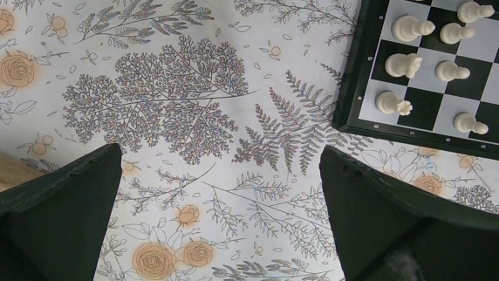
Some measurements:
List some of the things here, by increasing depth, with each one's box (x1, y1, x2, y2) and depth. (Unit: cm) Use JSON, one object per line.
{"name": "white chess piece", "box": [393, 16, 436, 42], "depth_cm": 25.3}
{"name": "white chess piece", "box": [440, 23, 476, 45], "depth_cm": 25.7}
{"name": "white chess piece", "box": [385, 53, 423, 79], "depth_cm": 25.9}
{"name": "white chess piece", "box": [435, 61, 471, 82], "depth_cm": 26.1}
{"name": "white chess piece", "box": [375, 92, 413, 116], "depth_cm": 26.5}
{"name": "white chess piece", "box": [454, 113, 489, 135], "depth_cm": 27.3}

